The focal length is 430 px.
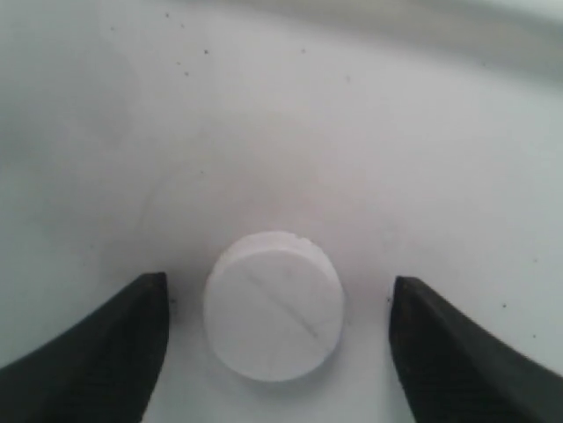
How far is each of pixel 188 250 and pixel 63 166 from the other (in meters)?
0.042

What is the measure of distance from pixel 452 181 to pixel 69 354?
103mm

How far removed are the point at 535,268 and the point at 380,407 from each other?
0.062m

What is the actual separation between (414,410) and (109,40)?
122 mm

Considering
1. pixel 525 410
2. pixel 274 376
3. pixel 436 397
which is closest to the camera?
pixel 525 410

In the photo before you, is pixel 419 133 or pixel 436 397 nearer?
pixel 436 397

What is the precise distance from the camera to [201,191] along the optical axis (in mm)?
123

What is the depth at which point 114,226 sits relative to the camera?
124 mm

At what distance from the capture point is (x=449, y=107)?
0.396 ft

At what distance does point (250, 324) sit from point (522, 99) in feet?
0.316

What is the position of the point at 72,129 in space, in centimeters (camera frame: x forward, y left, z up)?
(12.1, 5.7, 1.7)

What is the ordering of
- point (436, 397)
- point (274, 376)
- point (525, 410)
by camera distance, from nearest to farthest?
point (525, 410)
point (436, 397)
point (274, 376)

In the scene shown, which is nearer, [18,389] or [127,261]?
[18,389]

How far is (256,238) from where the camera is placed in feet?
0.395

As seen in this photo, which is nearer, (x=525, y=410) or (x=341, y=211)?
(x=525, y=410)

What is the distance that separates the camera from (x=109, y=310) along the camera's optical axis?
93 millimetres

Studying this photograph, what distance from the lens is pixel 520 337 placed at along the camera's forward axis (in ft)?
0.427

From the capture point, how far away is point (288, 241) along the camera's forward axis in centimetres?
11.6

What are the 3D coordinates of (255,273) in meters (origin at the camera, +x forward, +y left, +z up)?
(0.111, 0.006, -0.021)

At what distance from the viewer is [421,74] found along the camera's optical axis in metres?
0.120

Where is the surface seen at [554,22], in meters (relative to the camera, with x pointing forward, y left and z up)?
(0.118, -0.074, 0.046)

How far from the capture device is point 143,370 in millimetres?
101
